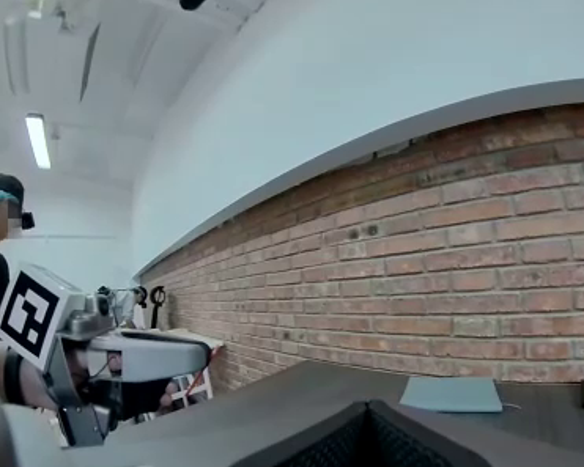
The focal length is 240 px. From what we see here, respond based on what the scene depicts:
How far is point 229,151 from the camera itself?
116.9 cm

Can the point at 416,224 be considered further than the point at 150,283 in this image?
No

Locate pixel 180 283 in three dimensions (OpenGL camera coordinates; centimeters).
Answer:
(-97.7, -39.7, -205.2)

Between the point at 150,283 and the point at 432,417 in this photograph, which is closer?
the point at 432,417

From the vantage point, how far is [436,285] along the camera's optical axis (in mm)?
513

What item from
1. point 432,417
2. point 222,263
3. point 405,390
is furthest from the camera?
point 222,263

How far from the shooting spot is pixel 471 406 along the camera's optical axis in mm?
288

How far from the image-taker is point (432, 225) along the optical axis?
547mm

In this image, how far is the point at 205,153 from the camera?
1.416 metres

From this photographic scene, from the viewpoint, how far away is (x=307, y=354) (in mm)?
838

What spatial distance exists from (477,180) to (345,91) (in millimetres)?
446

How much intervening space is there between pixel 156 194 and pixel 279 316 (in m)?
2.065

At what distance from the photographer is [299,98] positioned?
0.816 meters

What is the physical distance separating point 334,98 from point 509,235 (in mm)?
616

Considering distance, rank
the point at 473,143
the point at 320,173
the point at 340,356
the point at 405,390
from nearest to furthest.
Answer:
1. the point at 405,390
2. the point at 473,143
3. the point at 340,356
4. the point at 320,173

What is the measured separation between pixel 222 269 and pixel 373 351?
1.021 m

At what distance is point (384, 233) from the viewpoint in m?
0.651

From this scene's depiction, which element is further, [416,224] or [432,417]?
[416,224]

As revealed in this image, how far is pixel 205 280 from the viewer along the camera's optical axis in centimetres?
160.0

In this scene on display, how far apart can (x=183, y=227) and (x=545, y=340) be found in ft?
5.976

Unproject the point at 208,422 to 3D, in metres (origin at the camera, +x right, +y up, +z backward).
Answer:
(-0.224, -0.415, -0.456)

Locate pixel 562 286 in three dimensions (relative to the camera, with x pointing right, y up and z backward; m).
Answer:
(0.562, -0.085, -0.282)

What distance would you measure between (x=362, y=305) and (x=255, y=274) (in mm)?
598
